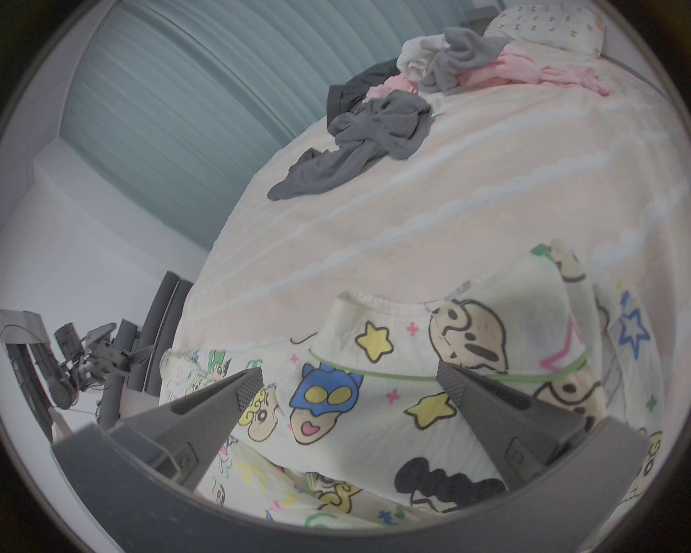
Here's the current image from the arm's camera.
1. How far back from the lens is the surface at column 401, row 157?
19.7 cm
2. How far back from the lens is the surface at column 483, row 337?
7.9 cm
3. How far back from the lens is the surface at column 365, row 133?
19.9 cm
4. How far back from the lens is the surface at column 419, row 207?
14.5 cm
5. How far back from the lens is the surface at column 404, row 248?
13.5 cm
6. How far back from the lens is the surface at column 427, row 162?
16.6 cm
